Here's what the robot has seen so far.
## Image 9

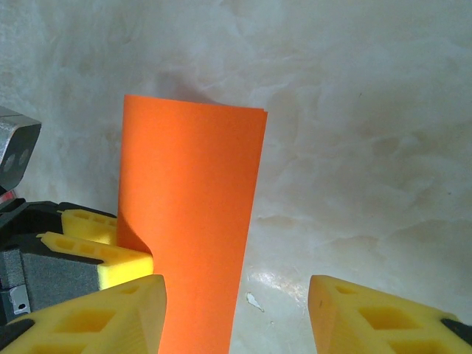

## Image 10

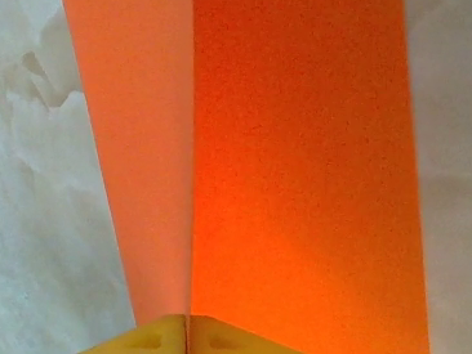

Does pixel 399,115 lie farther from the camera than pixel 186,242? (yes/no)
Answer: No
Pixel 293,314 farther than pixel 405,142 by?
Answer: 0.027 meters
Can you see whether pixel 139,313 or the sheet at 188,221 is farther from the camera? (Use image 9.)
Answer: The sheet at 188,221
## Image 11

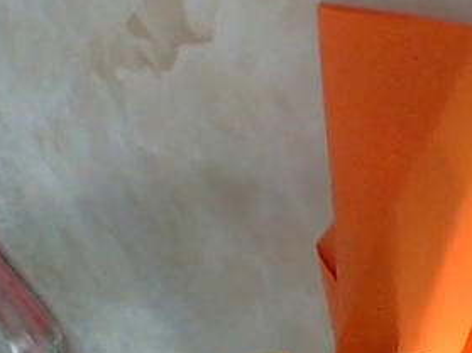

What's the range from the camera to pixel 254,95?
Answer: 0.168 meters
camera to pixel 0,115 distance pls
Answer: 0.359 meters
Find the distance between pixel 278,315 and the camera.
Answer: 0.200 meters
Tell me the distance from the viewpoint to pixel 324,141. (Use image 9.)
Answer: 0.128 meters
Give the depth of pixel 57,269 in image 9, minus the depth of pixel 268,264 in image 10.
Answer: 0.026 meters
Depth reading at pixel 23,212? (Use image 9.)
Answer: 0.182 meters
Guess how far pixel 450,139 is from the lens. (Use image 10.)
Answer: 0.088 meters
